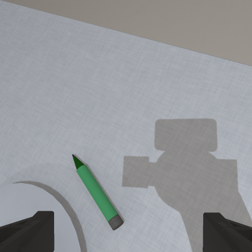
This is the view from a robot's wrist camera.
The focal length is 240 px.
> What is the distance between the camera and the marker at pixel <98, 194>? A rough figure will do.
339mm
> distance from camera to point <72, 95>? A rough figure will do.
427mm
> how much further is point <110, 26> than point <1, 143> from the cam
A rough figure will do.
1221mm
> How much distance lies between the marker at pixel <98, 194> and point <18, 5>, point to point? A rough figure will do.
484mm
